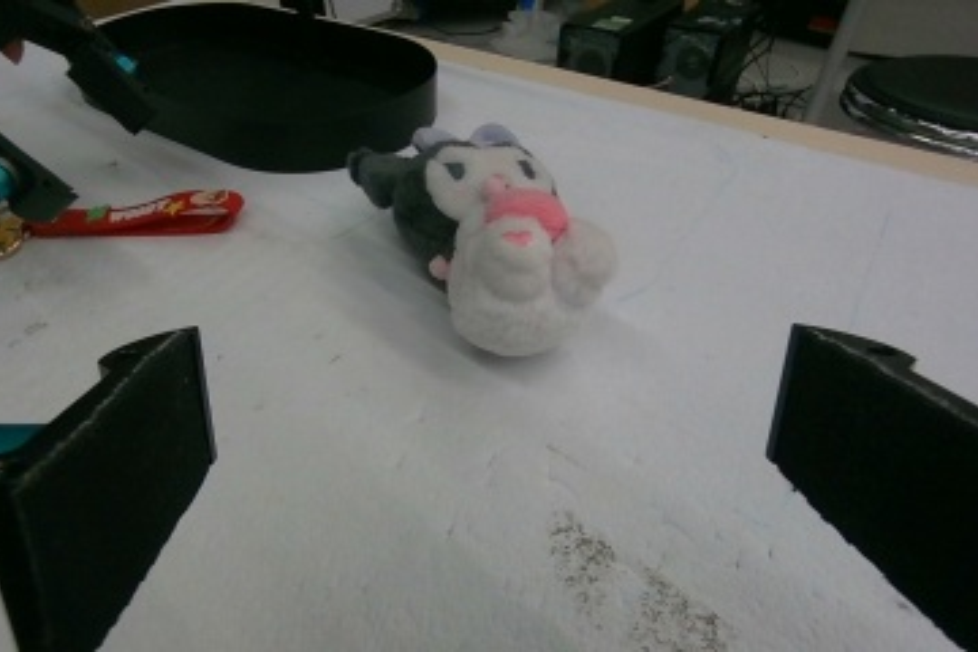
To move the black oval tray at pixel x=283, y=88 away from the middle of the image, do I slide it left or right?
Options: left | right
left
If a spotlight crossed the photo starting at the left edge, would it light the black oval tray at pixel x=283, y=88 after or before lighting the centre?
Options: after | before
before
